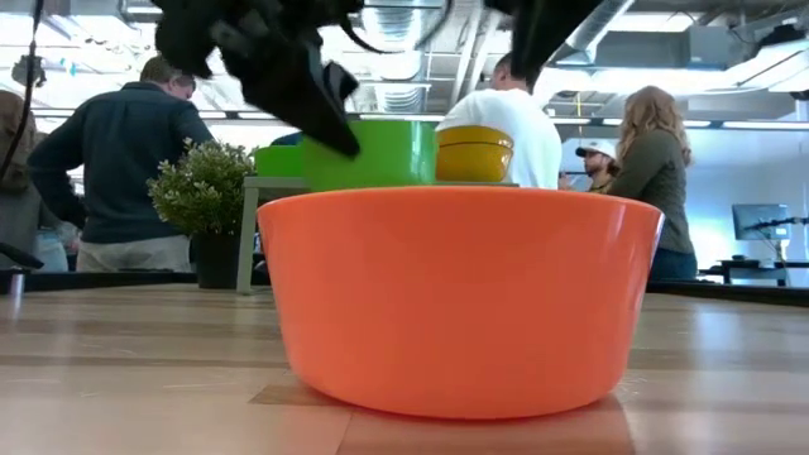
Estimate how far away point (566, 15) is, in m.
0.306
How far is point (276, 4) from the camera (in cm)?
27.1
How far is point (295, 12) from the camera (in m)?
0.290
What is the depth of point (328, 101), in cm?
28.1
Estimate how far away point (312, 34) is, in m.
0.316
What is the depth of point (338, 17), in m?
0.313
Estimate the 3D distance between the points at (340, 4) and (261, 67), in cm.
8.2
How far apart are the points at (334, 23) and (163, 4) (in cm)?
13.8
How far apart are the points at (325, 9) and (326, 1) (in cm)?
0.8
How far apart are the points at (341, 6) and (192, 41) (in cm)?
12.7
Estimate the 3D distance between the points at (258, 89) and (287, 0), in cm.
6.4
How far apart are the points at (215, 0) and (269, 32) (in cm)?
5.8
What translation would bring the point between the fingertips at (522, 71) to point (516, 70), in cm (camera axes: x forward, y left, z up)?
0.9, 0.3, 0.5
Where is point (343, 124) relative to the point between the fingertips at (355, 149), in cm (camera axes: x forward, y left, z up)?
-0.9, 0.8, 1.6
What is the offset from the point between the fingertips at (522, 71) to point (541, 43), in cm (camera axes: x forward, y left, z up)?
-2.2, -0.8, 1.3
